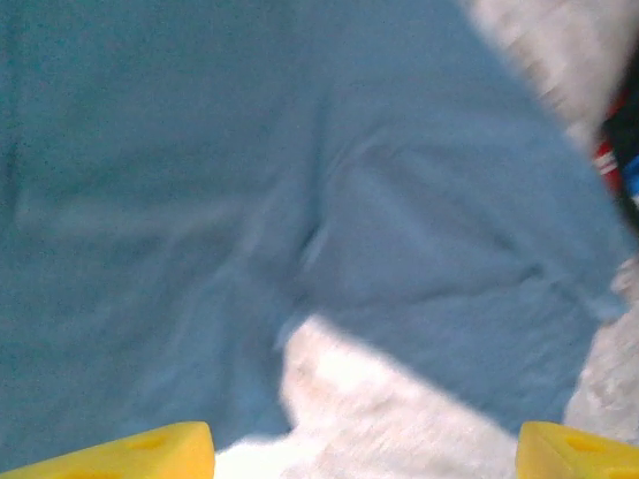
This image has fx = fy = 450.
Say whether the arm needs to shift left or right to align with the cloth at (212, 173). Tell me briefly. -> Easy: left.
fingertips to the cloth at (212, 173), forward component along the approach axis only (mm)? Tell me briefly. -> 190 millimetres from the fingertips.
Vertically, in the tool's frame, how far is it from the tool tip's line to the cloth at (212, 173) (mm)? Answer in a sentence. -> Shift 14 millimetres up to line up.
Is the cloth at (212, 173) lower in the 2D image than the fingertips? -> No.
